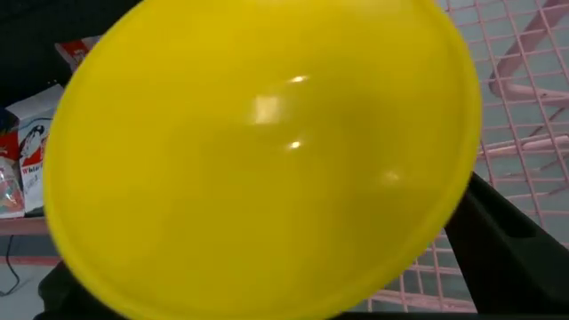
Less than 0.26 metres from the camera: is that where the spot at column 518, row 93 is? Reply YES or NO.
NO
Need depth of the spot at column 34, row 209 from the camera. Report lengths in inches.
About 21.3 inches.
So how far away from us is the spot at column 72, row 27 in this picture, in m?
The spot at column 72, row 27 sits about 0.496 metres away.
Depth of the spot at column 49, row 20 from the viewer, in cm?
It's 48.7 centimetres away.
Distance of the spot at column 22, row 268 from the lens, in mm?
That's 1201 millimetres.
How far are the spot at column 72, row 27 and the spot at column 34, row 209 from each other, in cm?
Somewhere around 33.6 centimetres.
